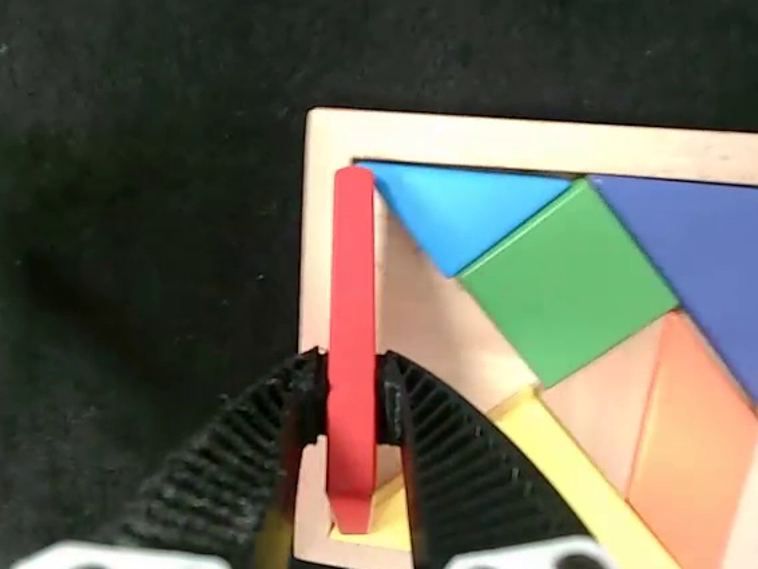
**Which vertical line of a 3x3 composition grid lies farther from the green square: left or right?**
left

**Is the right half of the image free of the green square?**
no

